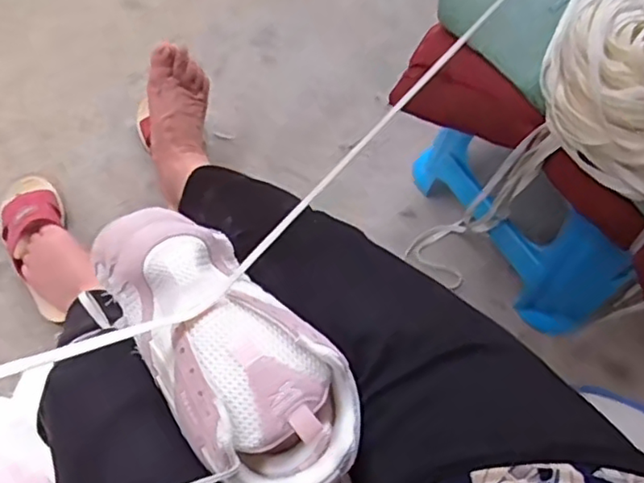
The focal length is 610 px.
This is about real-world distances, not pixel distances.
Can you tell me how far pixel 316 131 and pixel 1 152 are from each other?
48.2 cm

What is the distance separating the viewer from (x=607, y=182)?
544 mm

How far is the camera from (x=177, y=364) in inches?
15.85

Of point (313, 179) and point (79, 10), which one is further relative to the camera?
point (79, 10)

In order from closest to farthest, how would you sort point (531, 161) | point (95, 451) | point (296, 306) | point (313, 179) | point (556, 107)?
point (95, 451) → point (296, 306) → point (556, 107) → point (531, 161) → point (313, 179)

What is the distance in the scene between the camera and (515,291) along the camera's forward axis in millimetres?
817

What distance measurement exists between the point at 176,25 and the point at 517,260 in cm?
63.4

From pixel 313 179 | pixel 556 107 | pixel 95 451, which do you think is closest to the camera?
pixel 95 451

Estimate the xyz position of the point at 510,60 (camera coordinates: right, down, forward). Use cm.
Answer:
(17.6, -16.9, 57.9)

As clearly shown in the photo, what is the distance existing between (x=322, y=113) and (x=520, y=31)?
1.303 ft

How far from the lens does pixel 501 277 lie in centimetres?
82.2

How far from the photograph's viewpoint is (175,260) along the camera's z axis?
42.4cm

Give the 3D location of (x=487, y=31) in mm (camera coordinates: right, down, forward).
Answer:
(157, -200, 590)

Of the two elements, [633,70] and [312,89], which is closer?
[633,70]

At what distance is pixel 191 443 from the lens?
1.339ft

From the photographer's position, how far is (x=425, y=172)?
87.4cm

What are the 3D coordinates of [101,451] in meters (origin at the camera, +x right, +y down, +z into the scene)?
(-0.148, 0.141, 0.408)

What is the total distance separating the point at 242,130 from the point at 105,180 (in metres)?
0.217

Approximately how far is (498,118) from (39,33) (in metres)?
0.798

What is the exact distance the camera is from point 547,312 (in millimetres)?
801

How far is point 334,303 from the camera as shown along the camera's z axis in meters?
0.467

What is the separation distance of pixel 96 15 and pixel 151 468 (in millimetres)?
847

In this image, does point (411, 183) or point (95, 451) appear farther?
point (411, 183)
